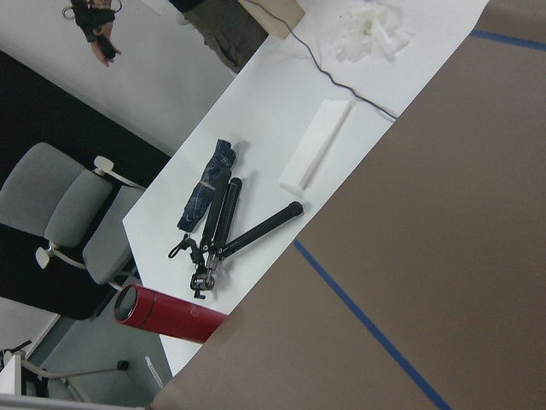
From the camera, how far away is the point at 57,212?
1986mm

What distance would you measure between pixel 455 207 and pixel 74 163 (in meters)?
1.959

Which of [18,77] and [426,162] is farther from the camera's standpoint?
[18,77]

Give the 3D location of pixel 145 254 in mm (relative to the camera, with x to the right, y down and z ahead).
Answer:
(-341, 125, 1058)

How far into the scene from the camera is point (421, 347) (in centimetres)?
43.1

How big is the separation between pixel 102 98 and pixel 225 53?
981mm

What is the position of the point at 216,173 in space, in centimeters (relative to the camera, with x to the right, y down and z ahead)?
(-13.5, -7.9, 93.8)

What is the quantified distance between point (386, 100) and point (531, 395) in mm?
549

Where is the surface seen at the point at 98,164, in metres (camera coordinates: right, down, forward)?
(-0.858, -0.210, 1.945)

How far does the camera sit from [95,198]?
2041mm

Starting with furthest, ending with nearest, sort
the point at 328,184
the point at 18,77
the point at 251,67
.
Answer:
the point at 18,77, the point at 251,67, the point at 328,184

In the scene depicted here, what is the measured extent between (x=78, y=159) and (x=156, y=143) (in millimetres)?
462

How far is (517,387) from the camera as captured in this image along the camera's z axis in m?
0.363

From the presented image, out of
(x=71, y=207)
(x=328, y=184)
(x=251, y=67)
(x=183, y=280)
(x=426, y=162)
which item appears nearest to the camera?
(x=426, y=162)

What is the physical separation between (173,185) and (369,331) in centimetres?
79.2

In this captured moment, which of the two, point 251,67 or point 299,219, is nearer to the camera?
point 299,219

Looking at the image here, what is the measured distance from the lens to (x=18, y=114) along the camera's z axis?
72.27 inches

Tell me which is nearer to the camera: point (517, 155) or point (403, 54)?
point (517, 155)

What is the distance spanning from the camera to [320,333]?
20.30 inches

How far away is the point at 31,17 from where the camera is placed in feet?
5.908

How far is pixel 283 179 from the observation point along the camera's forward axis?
0.829m

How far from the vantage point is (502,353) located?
38.2cm

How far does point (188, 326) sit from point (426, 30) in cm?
69.9
